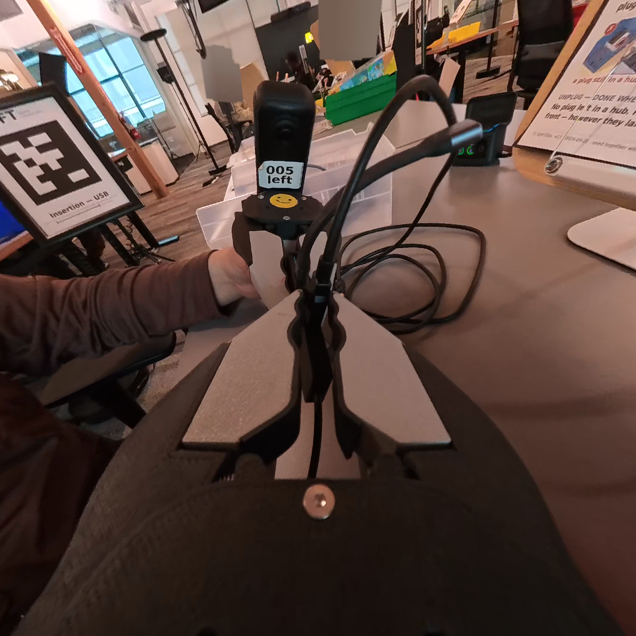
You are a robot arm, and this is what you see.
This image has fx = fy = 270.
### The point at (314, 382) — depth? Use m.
0.139m

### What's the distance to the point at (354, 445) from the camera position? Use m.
0.073m

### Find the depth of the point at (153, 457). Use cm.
6.0cm

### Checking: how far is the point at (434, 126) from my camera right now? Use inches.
28.1in

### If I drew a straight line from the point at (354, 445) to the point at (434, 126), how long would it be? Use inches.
35.3in

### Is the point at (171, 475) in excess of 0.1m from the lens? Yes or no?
No

